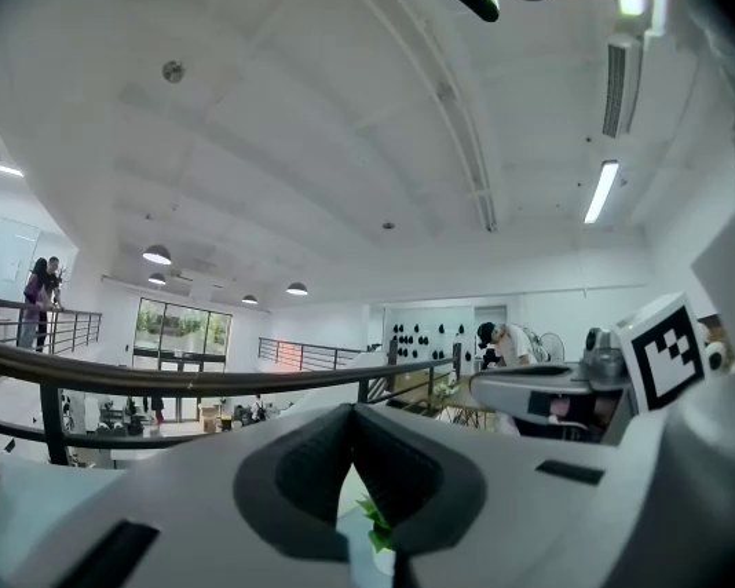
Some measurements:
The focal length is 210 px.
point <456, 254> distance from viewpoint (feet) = 12.7
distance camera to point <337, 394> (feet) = 8.8
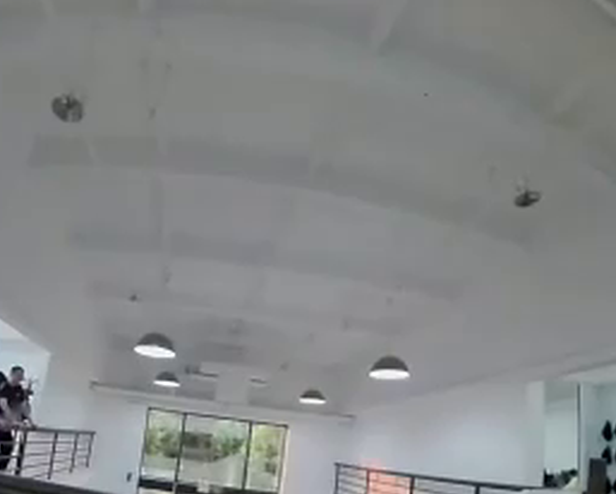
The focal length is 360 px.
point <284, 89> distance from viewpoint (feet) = 9.5
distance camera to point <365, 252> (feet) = 15.2
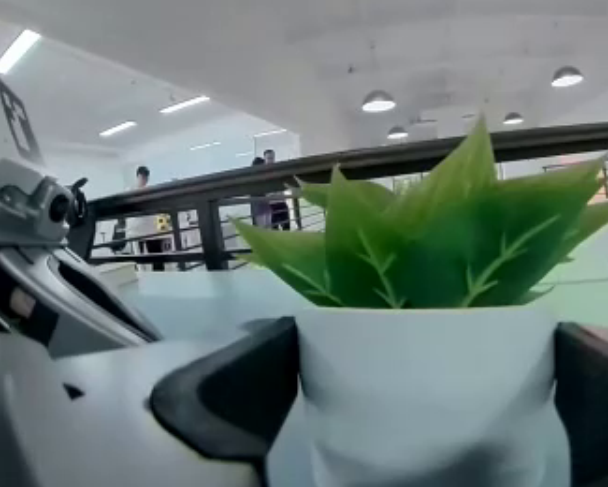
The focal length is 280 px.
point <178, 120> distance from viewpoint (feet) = 18.9
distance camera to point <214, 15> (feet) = 9.0
